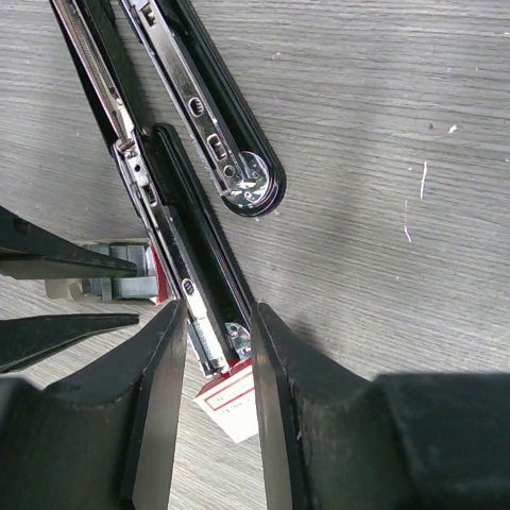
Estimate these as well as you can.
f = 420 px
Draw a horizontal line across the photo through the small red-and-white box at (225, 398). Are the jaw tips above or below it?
The jaw tips appear above the small red-and-white box at (225, 398) in the photo.
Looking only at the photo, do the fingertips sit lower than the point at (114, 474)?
No.
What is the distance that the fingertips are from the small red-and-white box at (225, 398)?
The fingertips are 4.0 inches from the small red-and-white box at (225, 398).
